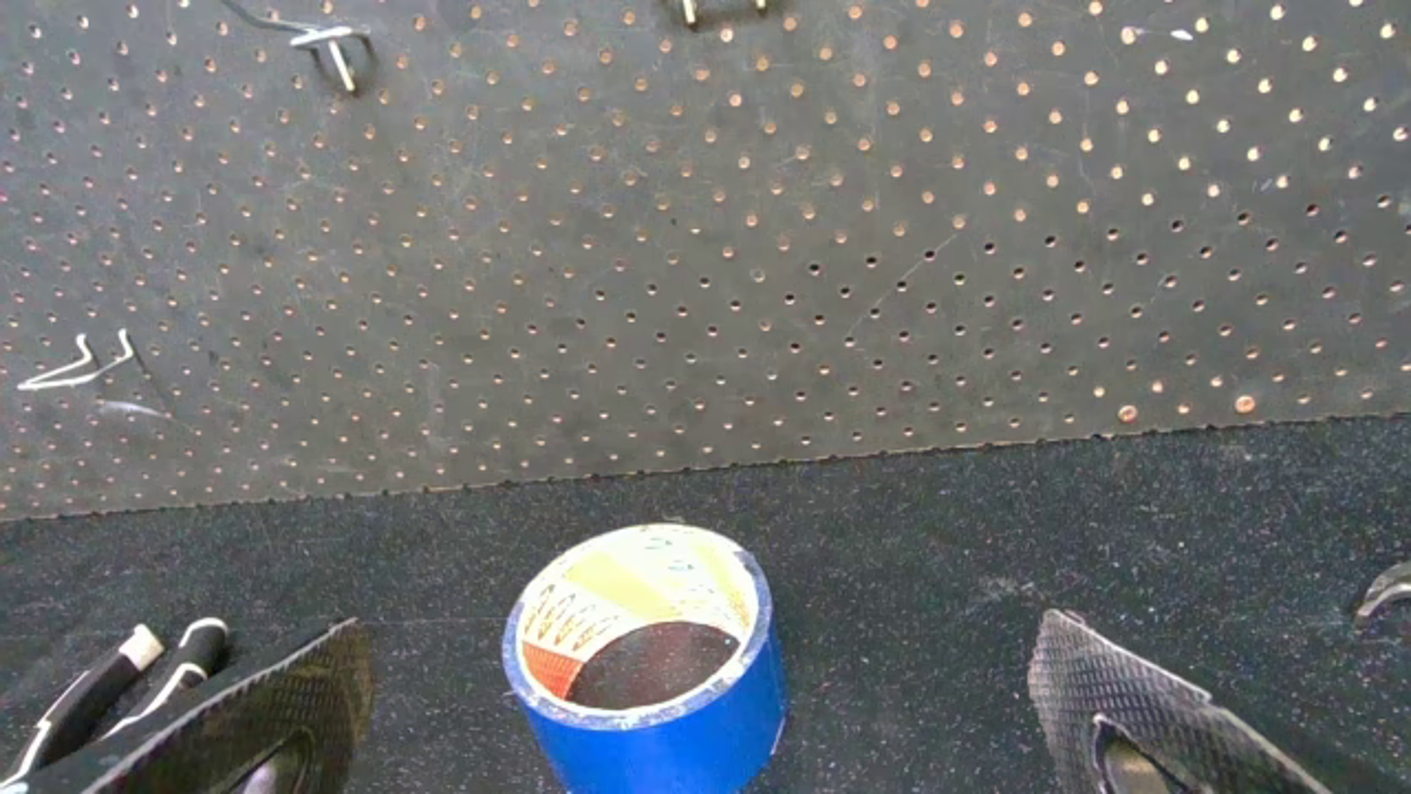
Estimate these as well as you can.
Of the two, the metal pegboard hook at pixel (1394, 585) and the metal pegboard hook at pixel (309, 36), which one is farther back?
metal pegboard hook at pixel (309, 36)

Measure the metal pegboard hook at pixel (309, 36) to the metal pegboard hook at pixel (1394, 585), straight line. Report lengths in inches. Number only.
18.6

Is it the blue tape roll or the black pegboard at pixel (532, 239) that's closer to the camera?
blue tape roll

